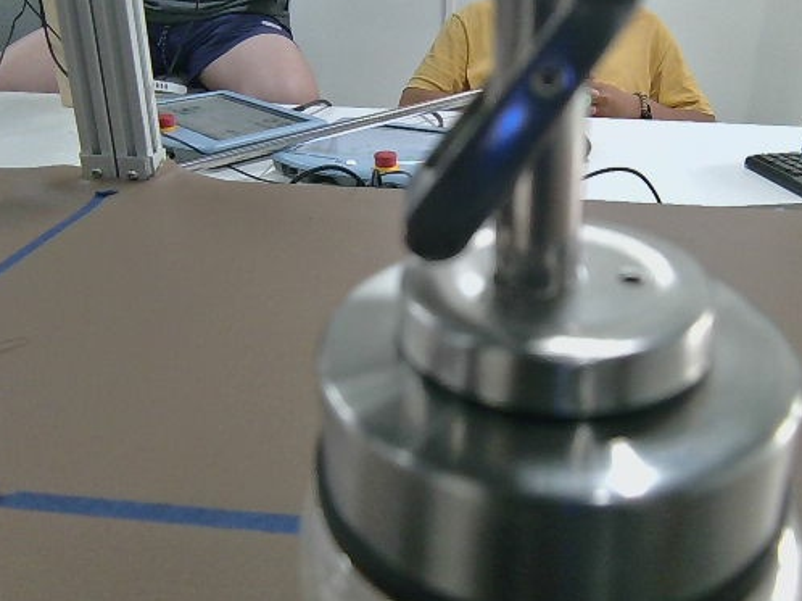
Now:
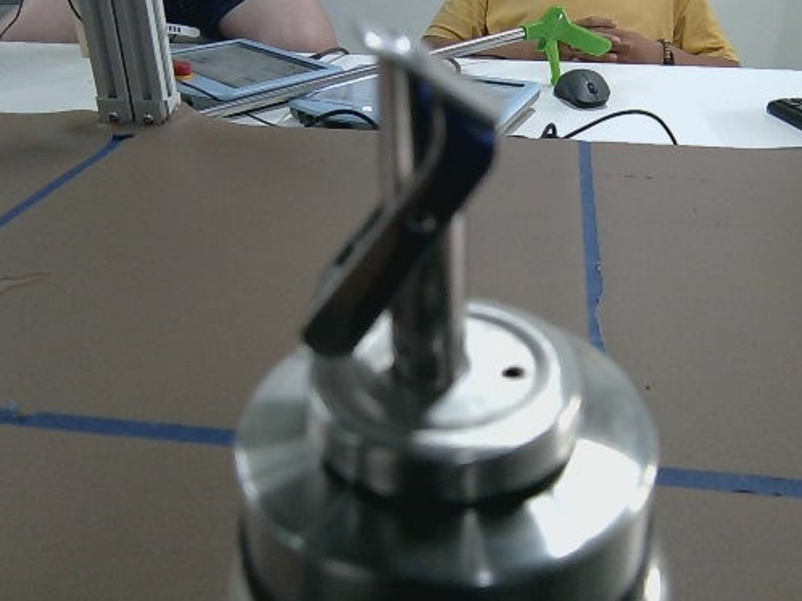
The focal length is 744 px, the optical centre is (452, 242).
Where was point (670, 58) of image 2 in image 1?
[647, 111]
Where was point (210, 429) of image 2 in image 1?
[200, 509]
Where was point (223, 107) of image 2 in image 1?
[205, 160]
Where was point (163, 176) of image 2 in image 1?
[148, 235]
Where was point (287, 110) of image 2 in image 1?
[270, 162]
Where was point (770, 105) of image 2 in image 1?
[748, 160]
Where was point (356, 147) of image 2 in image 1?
[345, 203]
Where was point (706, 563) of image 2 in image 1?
out of view
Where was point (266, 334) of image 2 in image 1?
[256, 404]
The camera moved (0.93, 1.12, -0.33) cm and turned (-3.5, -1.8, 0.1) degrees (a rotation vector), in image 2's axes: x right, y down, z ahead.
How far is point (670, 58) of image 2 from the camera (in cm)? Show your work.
Same point in image 1: (647, 111)
Lens distortion: small
Corrected for the turn = (647, 111) rotated by (3.5, 1.8, -0.1) degrees = (675, 62)
Parallax in x = 675 - 670 = 5 px, too small to triangulate
Depth by eye: about 145.9 cm
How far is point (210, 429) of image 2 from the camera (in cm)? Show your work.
Same point in image 1: (200, 509)
Lens distortion: small
Corrected for the turn = (200, 509) rotated by (3.5, 1.8, -0.1) degrees = (231, 457)
Parallax in y = 457 - 429 = 28 px
Pixels from centre = 457 - 242 = 215 px
Depth = (focal length * move down - pixels from centre * move ahead) / parallax = (744 * 1.12 - 215 * (-0.33)) / 28 = (833.28 - (-70.95)) / 28 = 904.23 / 28 = 32.3 cm
